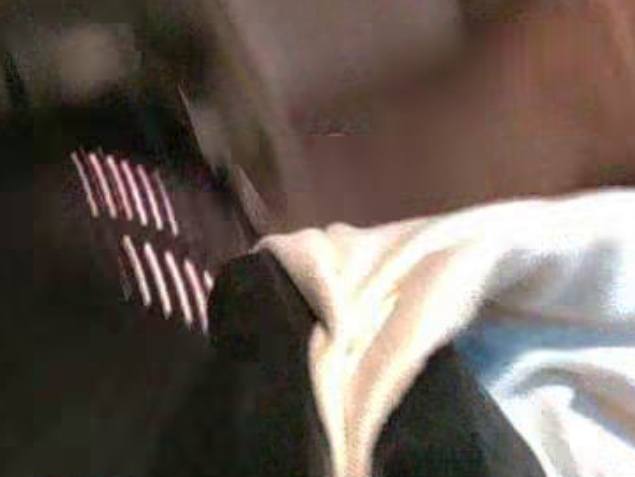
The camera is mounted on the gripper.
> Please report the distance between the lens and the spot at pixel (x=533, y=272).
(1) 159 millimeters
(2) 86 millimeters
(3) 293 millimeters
2
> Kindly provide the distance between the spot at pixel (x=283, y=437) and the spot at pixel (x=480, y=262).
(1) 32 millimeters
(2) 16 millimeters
1
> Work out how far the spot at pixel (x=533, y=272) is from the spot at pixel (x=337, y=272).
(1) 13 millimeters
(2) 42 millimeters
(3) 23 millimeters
3
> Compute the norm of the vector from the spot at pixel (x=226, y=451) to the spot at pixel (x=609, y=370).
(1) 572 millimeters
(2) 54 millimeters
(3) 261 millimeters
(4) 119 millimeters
2
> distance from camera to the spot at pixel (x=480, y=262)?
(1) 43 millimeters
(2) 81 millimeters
2
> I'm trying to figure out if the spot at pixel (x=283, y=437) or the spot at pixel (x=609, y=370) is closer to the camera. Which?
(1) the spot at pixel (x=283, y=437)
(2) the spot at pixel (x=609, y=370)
1
